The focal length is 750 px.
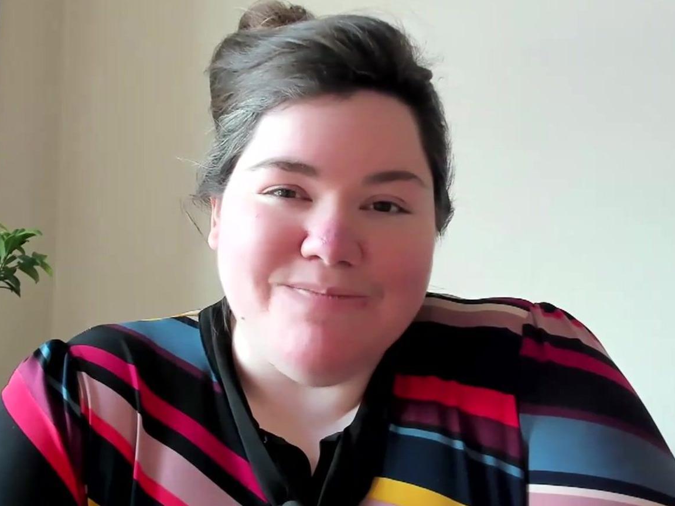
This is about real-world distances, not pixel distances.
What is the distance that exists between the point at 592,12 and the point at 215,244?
3.05 ft

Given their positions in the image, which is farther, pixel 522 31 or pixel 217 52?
pixel 522 31

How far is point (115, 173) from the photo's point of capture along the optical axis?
1609mm

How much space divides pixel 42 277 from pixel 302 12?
40.1 inches

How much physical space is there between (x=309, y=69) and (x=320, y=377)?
28 centimetres

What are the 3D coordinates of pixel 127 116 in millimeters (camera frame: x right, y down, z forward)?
(-455, -296, 1618)

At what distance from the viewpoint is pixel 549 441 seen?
65 centimetres

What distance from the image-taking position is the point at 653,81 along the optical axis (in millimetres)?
1279

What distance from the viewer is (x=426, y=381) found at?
733 millimetres

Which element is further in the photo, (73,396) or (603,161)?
(603,161)

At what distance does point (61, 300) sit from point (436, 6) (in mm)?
995

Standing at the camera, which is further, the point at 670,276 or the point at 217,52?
the point at 670,276

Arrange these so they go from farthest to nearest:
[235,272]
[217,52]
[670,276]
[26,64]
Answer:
[26,64] → [670,276] → [217,52] → [235,272]

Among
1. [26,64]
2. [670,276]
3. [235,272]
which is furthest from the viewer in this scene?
[26,64]

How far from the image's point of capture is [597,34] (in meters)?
1.33

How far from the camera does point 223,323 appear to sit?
79cm

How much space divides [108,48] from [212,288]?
597 mm

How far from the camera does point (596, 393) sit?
2.22ft

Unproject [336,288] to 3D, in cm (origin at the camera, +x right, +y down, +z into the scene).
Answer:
(0, 3, 63)

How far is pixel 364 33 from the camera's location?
28.2 inches

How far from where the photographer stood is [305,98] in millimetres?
685

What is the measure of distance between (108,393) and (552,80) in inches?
39.1

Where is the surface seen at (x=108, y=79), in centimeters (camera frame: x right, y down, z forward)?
(-50, -38, 164)
